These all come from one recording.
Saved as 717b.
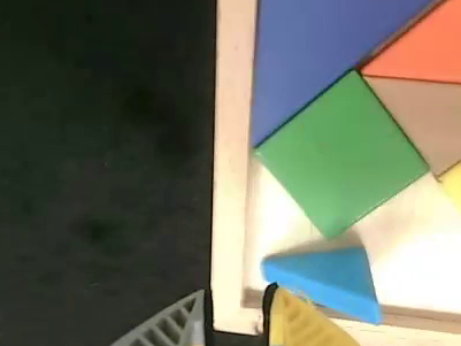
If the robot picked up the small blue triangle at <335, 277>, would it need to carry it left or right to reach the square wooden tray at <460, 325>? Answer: right
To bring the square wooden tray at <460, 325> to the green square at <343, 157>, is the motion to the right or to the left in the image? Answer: left
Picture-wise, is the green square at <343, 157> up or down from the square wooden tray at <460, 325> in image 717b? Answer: up
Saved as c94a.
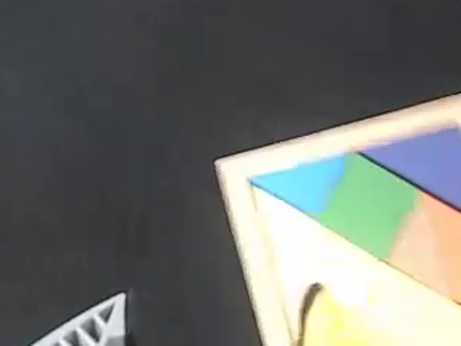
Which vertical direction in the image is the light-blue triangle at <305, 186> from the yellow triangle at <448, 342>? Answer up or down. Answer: up
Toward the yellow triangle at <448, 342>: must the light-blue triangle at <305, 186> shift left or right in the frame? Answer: right
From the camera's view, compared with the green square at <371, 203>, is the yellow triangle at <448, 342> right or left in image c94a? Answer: right
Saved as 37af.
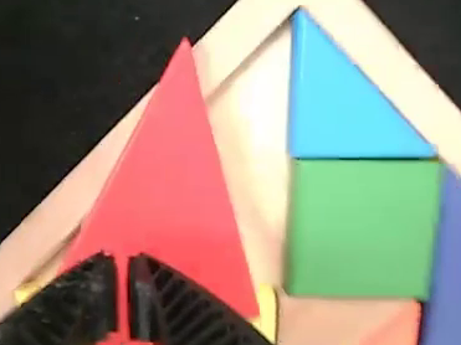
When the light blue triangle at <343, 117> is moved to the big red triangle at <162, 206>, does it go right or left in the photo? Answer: left
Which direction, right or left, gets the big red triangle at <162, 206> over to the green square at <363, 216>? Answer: right
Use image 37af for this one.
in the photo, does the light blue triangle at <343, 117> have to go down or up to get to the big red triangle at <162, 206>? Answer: down
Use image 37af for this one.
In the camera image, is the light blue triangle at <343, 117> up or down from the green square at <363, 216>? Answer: up
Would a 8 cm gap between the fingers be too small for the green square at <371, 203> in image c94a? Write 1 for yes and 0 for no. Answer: 0
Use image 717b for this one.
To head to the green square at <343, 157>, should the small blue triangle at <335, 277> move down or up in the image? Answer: up
